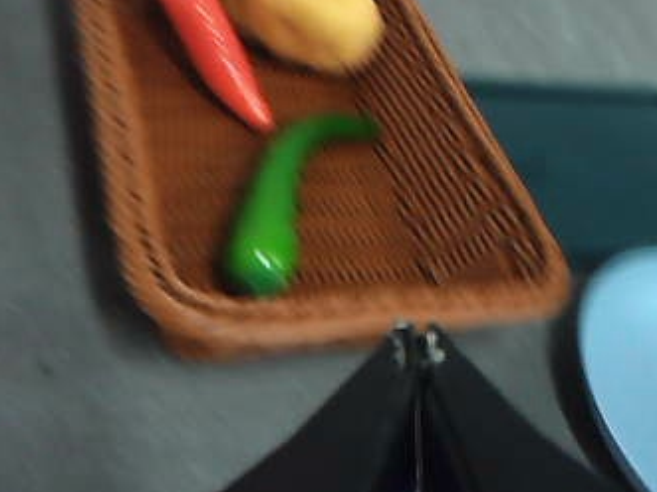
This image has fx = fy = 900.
Query: If I slice the image with a vertical cut through the gripper, which piece, right or left, would not contain the pepper near <264, 250>?
Result: Right.
Query: In the camera image, which side of the pepper near <264, 250>, right or left, is the one nearer the gripper?
Result: Right.
